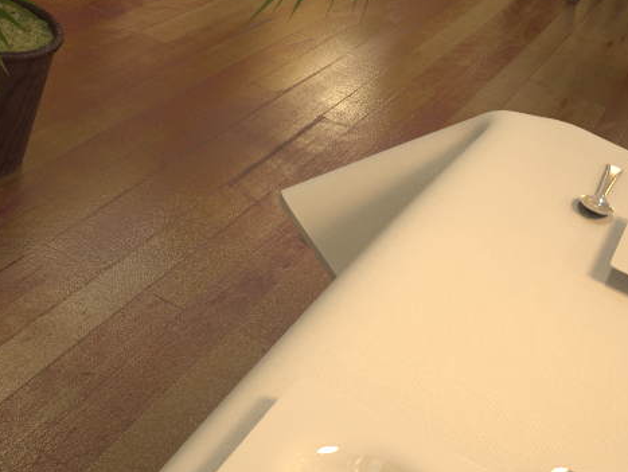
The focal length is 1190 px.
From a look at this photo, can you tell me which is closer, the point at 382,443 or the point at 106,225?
the point at 382,443

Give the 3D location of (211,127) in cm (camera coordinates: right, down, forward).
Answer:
(-25, -27, 293)

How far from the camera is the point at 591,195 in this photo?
4.05 ft

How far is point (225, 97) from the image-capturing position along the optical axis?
3.11 m

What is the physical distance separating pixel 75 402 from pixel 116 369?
123mm

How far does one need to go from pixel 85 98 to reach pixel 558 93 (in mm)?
1752

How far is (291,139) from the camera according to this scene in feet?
9.87

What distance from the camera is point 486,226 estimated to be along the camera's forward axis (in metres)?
1.11

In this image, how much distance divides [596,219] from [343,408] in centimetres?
53

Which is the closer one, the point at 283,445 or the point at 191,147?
the point at 283,445

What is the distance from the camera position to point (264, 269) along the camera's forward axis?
242cm

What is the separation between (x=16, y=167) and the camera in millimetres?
2459

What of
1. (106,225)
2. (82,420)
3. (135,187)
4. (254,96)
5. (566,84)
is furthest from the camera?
(566,84)

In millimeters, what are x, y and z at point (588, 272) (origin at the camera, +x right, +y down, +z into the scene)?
(249, 33, 1089)

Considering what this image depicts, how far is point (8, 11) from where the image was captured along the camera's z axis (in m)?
2.43

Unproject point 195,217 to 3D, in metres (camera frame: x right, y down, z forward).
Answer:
(-0.25, -0.04, 2.52)

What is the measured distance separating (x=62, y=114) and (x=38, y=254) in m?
0.61

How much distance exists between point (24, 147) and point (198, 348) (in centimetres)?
64

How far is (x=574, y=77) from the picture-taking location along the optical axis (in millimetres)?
4157

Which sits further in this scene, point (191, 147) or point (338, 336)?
point (191, 147)

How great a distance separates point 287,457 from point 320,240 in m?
0.68

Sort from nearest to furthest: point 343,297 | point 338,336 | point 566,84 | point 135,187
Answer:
point 338,336
point 343,297
point 135,187
point 566,84

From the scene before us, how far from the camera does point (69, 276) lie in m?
2.19
